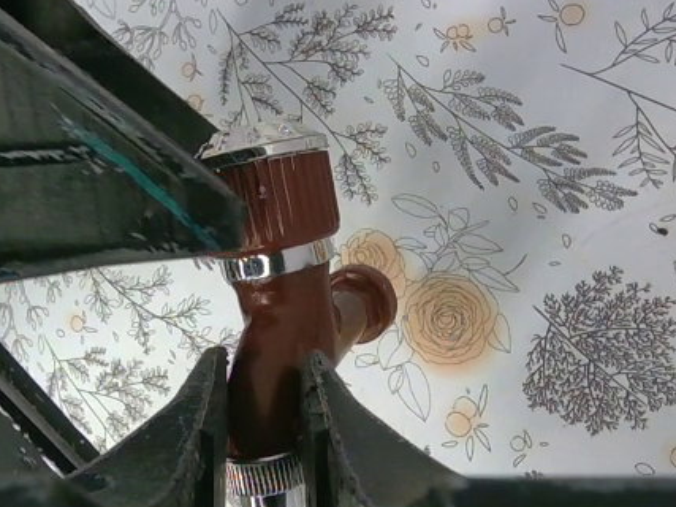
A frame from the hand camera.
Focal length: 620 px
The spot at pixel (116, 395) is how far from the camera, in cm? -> about 32.2 cm
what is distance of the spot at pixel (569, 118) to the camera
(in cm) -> about 24.9 cm
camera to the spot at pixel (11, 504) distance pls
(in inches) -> about 1.3 in
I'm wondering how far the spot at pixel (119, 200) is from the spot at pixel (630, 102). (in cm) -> about 19.8 cm
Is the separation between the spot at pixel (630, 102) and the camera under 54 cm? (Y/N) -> Y
